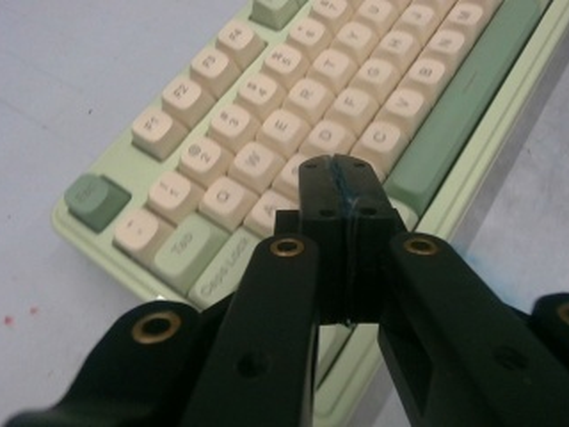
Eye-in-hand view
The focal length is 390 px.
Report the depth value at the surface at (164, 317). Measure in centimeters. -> 6.6 centimeters
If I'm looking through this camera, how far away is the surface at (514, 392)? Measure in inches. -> 1.8 inches
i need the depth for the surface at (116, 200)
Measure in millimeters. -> 158 millimeters
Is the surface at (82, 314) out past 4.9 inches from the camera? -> Yes
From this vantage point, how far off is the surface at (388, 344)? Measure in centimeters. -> 8.0 centimeters
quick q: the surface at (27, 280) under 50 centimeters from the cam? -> Yes
